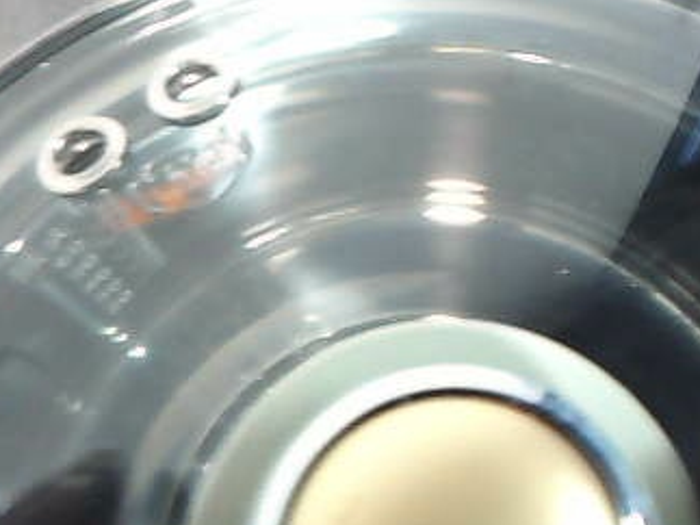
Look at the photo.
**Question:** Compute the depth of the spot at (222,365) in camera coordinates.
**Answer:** 19.7 cm

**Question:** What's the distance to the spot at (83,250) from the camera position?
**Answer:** 19.1 cm

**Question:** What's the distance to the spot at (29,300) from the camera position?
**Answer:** 18.9 cm

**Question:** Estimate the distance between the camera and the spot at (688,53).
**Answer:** 18.9 cm

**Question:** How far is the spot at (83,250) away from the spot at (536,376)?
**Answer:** 10.3 cm

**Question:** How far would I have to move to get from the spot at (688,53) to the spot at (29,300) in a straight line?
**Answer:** 13.4 cm

